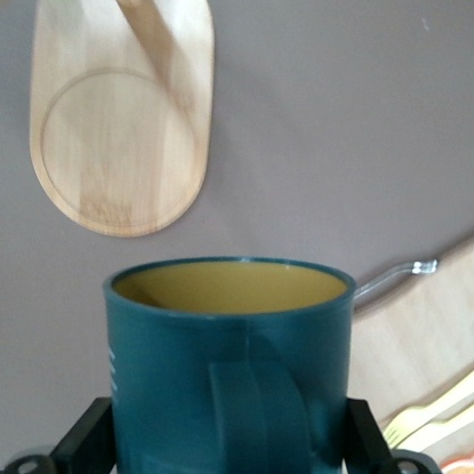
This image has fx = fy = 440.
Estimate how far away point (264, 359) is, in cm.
11.0
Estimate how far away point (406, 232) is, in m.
0.40
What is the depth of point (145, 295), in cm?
15.7
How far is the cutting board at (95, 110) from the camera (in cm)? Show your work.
Real size: about 13.8 cm
Edge pixels: (30, 110), (210, 110)
Size in the image = 210 - 30 = 180 px
Depth = focal length * real size / size in the image = 440 * 13.8 / 180 = 33.7 cm
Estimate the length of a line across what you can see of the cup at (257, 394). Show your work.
Real size: about 6.8 cm
Edge pixels: (112, 394), (345, 394)
Size in the image = 345 - 112 = 233 px
